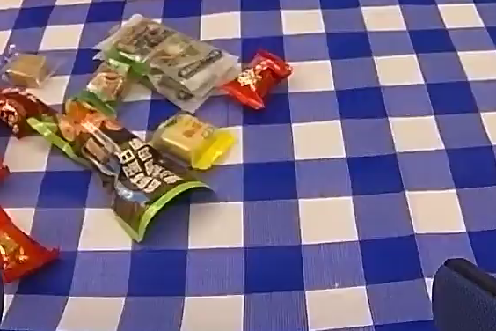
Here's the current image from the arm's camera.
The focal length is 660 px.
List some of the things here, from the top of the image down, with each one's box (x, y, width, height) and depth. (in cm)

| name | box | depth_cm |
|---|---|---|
| clear plastic snack packet | [96, 14, 78, 50] | 41.2 |
| clear plastic snack packet | [148, 46, 91, 67] | 37.6 |
| red snack packet | [220, 50, 72, 60] | 38.0 |
| clear plastic snack packet | [4, 52, 48, 37] | 41.7 |
| black green snack packet | [55, 99, 153, 142] | 33.8 |
| black green snack packet | [26, 106, 61, 58] | 36.7 |

